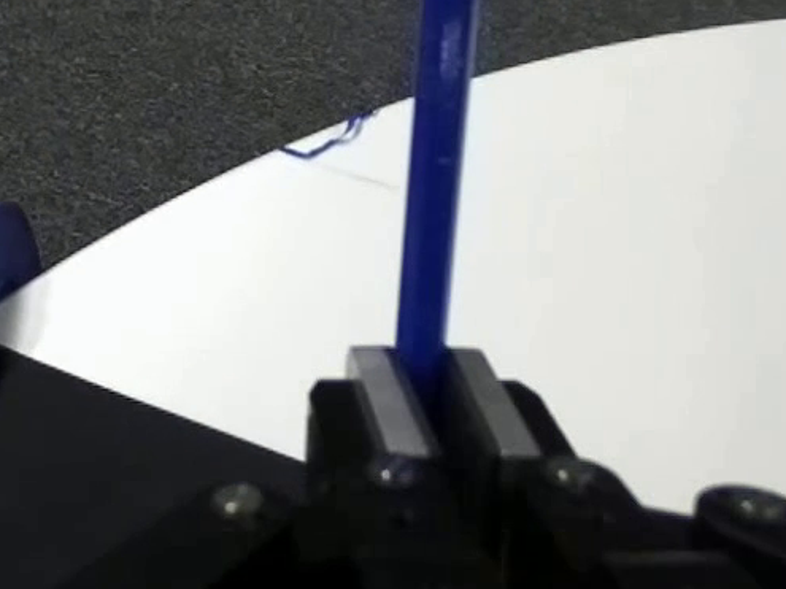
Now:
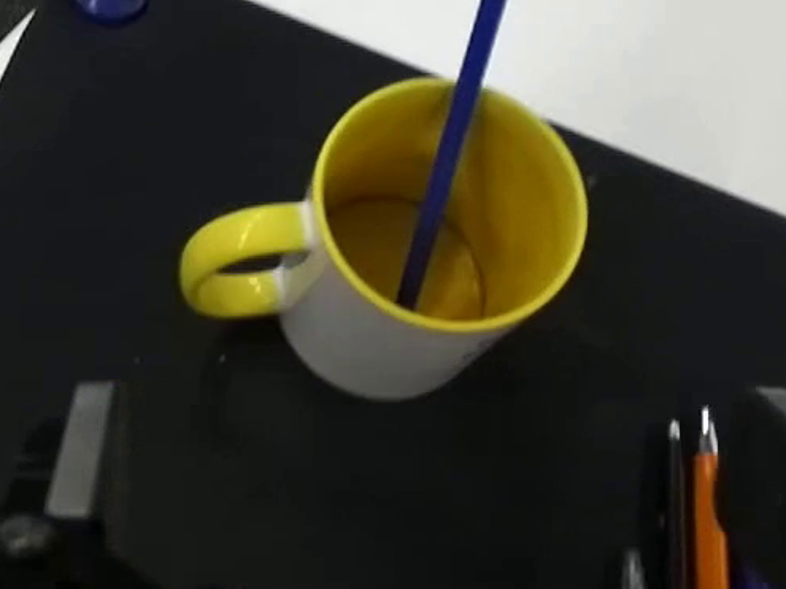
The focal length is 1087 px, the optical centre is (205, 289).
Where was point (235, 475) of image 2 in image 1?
out of view
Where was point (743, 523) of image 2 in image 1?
on the gripper
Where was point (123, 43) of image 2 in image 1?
out of view
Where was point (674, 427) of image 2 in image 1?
out of view
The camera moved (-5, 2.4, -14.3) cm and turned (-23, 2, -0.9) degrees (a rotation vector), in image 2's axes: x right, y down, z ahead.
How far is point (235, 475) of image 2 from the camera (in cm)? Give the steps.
Same point in image 1: out of view, so can't triangulate
Depth: about 38.9 cm
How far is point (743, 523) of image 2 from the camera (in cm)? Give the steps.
Same point in image 1: it moves with the camera, so can't triangulate
Depth: about 15.2 cm
